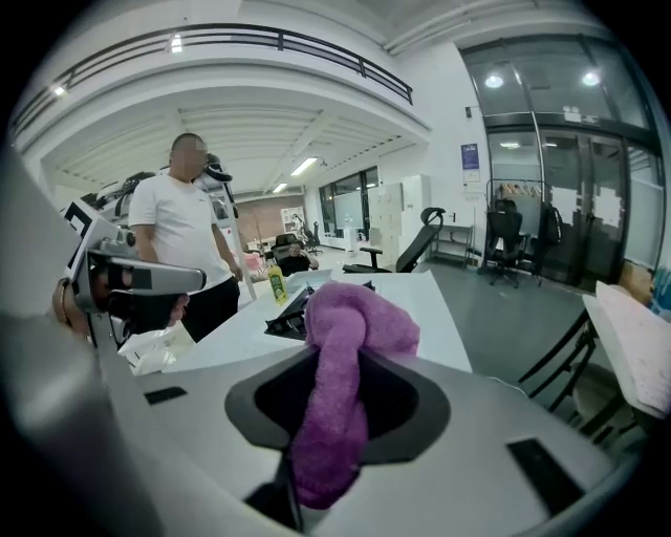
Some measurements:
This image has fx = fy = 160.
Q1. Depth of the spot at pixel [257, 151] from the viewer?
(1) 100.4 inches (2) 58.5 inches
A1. 1

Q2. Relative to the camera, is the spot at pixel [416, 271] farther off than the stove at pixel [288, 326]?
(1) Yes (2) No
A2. 1

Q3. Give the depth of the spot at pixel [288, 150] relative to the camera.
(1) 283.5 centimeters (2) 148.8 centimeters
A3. 1

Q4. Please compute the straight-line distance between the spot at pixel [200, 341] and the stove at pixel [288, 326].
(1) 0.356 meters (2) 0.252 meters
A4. 1

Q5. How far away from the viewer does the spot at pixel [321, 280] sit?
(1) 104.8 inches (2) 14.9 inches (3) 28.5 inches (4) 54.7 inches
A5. 3

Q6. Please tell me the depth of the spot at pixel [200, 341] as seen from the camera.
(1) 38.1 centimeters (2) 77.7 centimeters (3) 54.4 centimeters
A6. 1

